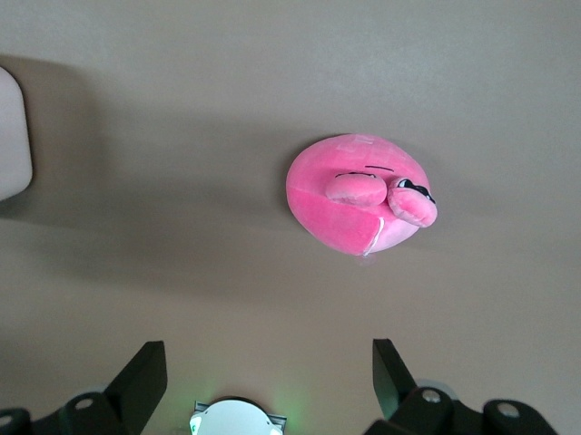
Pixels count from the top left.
Input: The toy at (358, 192): still ahead of the fingertips after they advance 50 centimeters in the direction they face?
Output: nope
Input: How far across, left or right, is the toy at (358, 192) from the jaws in centimetres? A rough figure will do.
Output: 8 centimeters right
